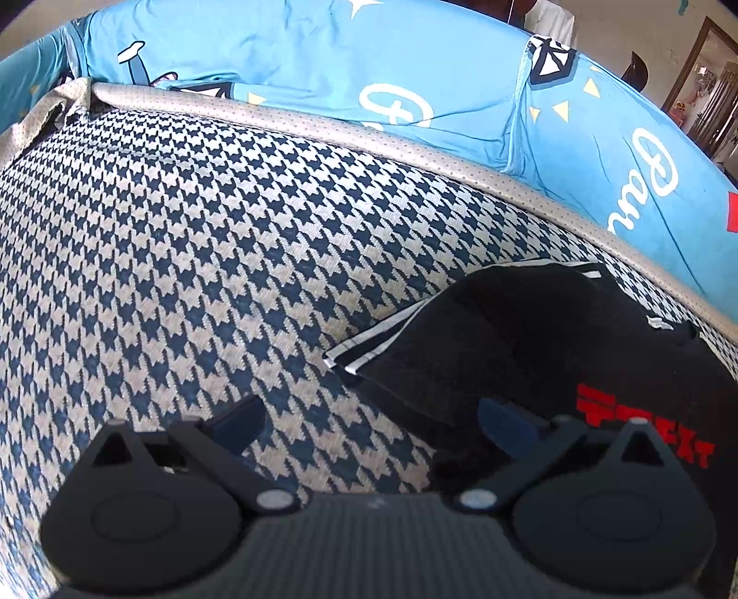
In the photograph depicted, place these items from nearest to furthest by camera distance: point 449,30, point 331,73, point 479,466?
point 479,466, point 449,30, point 331,73

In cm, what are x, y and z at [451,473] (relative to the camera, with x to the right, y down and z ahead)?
(4.0, 8.3, 16.7)

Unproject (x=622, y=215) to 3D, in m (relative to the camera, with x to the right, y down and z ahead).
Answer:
(0.286, -0.119, 0.312)

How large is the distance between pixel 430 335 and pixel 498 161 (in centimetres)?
24.4

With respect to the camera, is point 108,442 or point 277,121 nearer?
point 108,442

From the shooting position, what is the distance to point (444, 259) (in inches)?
10.01

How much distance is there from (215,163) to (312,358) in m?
0.21

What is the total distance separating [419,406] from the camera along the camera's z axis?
15.7 cm

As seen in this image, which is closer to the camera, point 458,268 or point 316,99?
point 458,268

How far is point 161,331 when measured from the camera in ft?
0.62

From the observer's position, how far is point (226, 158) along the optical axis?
27.9cm

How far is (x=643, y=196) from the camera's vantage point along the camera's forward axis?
0.29 m

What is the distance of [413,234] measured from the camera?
26.2cm

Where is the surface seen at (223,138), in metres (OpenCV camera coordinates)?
(-0.156, -0.184, 0.292)

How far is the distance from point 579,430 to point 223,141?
36.3cm

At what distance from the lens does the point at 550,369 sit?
0.685 ft

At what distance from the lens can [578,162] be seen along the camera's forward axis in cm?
29.2

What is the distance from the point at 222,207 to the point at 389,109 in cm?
19.7

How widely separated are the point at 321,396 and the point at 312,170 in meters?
0.20

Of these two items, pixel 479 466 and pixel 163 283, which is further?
pixel 163 283

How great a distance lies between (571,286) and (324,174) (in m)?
0.23

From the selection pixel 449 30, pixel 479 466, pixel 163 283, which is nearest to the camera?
pixel 479 466

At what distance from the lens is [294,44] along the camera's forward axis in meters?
0.28
